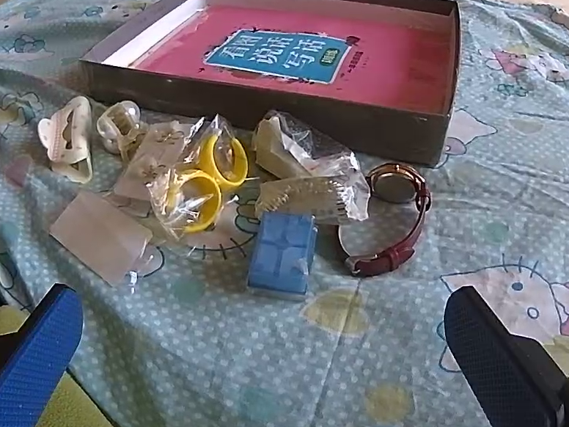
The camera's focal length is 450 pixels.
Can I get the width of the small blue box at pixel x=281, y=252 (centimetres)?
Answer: About 3.1cm, judging by the image.
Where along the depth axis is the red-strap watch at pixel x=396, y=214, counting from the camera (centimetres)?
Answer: I'd say 27.3cm.
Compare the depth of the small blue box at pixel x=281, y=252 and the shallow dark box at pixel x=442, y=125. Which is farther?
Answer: The shallow dark box is further away.
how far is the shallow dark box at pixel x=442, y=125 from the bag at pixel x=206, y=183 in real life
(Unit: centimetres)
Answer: ~15.1cm
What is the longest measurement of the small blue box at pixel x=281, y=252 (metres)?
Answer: 0.044m.
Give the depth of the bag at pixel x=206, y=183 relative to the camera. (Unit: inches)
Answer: Somewhere near 10.5in.
